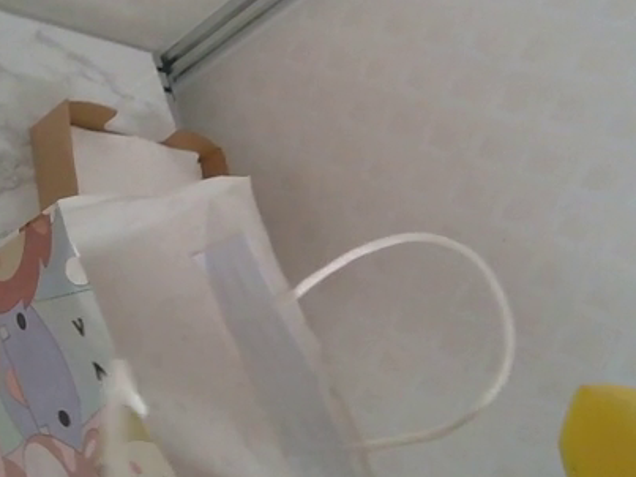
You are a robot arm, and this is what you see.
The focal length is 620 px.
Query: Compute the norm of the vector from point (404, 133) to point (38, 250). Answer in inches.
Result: About 20.4in
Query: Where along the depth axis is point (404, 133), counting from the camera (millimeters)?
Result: About 667mm
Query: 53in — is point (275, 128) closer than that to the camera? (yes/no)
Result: Yes
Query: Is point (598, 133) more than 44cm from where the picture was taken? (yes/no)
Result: Yes
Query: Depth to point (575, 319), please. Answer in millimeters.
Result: About 596mm
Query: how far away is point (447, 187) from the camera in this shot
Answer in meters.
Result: About 0.648m
